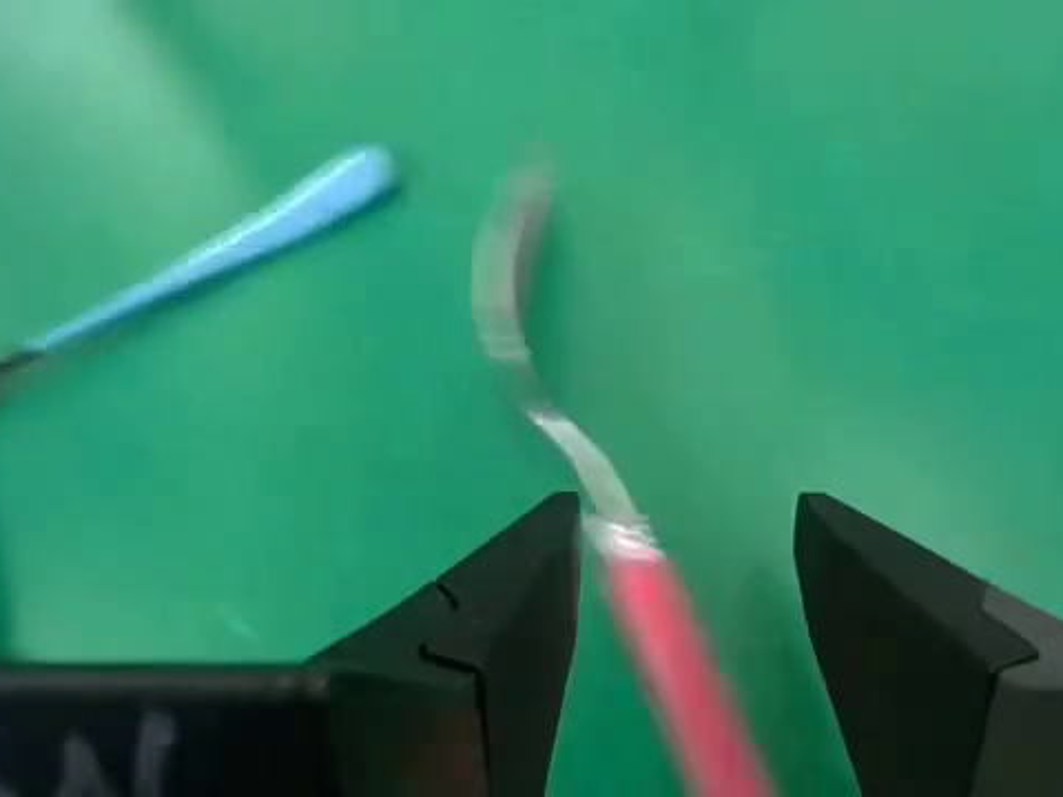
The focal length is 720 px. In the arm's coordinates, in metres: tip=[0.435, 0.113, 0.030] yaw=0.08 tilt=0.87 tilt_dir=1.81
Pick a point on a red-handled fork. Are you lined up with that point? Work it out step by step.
Red-handled fork: at (649, 609)
Going straight down, the gripper lands at: (714, 568)
Gap right in the image ≈ -0.012 m
Gap up in the image ≈ -0.007 m
Image right, in the arm's axes = (cos(yaw), sin(yaw)) = (cos(0.08), sin(0.08)) = (0.997, 0.080)
Image up, in the arm's axes = (-sin(yaw), cos(yaw)) = (-0.080, 0.997)
Move = gap right · image right + gap up · image up = -0.012 · (0.997, 0.080) + (-0.007) · (-0.080, 0.997) = (-0.011, -0.008) m
New position = tip + move = (0.435, 0.113) + (-0.011, -0.008) = (0.424, 0.105) m
Distance to move = √((-0.011)² + (-0.008)²) = 0.014 m
Lined up (within 0.02 m)? 0.014 < 0.02, so yes
